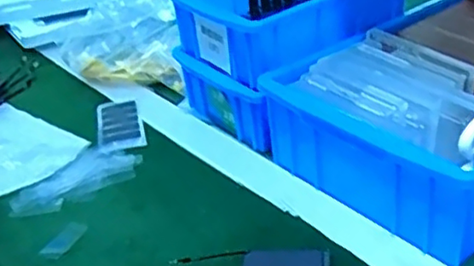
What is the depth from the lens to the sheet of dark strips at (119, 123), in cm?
60.3
